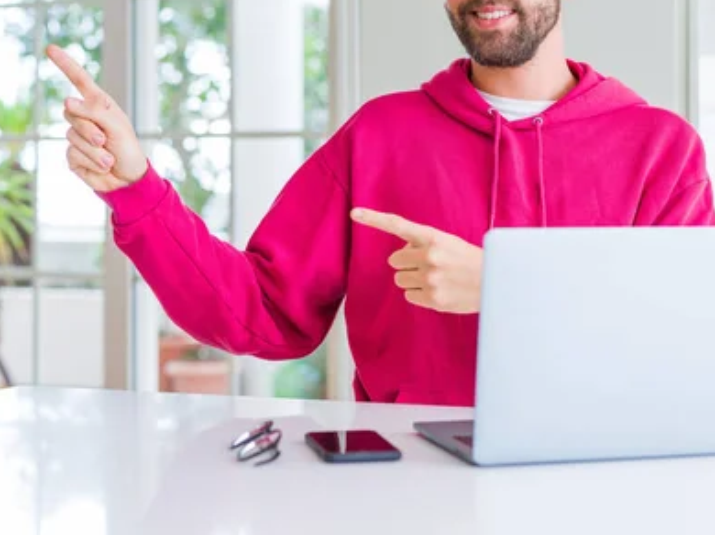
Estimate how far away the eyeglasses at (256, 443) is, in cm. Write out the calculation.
Edge pixels: (235, 459), (282, 433)
Actual size parallel to the image plane ≈ 5.4 cm
Apparent size = √((282 - 235)² + (459 - 433)²) = 54 px
Focal length ≈ 1210 px
Depth = focal length × actual size / apparent size = 1210 × 5.4 / 54 = 121.0 cm
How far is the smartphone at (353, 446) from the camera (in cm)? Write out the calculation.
Edge pixels: (309, 447), (395, 445)
Actual size parallel to the image plane ≈ 8.7 cm
Apparent size = √((395 - 309)² + (447 - 445)²) = 86 px
Depth = focal length × actual size / apparent size = 1210 × 8.7 / 86 = 122.4 cm
